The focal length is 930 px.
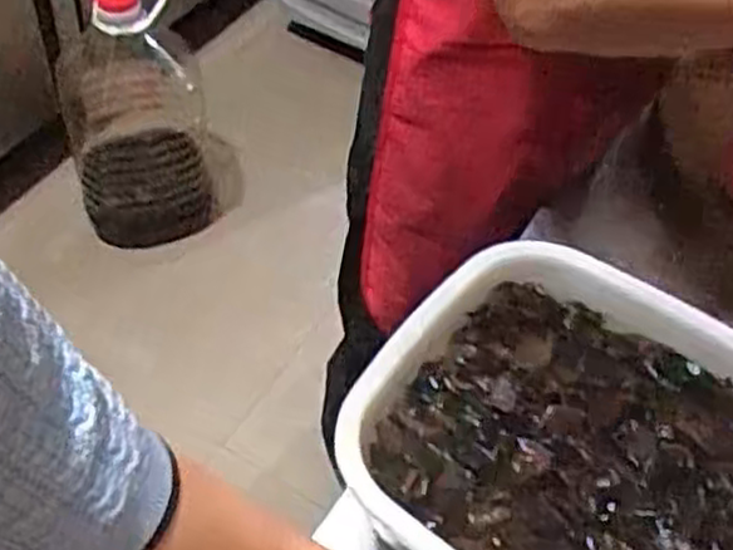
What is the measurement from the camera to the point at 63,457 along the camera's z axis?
0.959ft

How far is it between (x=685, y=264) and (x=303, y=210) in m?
1.08

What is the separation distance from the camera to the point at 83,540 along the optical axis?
30.1cm

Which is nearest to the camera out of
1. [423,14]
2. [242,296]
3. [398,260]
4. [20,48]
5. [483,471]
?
[483,471]

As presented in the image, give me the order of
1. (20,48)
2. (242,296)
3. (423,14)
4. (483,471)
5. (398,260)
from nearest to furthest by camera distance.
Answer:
(483,471) → (423,14) → (398,260) → (20,48) → (242,296)

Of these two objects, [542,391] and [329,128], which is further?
[329,128]

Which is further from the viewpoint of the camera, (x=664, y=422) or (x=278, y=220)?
(x=278, y=220)

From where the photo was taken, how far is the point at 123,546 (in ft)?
1.02

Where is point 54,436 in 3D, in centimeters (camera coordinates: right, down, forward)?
(-9.8, 5.1, 28.9)

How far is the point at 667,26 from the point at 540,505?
1.032 ft

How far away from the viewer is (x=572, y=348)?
0.67 meters

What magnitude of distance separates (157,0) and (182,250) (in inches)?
22.43

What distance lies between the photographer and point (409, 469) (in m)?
0.60

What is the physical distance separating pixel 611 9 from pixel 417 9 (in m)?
0.23

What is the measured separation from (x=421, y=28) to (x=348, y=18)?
1.27 metres

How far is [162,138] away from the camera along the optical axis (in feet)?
5.66

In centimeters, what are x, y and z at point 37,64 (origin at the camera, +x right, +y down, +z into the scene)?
(-61.1, -39.0, 169.7)

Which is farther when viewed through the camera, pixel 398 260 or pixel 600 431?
pixel 398 260

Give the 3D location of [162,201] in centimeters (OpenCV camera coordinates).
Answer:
(-38.8, -14.0, 175.4)

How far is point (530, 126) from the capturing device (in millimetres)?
787

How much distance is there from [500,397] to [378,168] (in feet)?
1.06

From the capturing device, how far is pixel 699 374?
66.2 cm

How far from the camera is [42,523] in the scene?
290mm
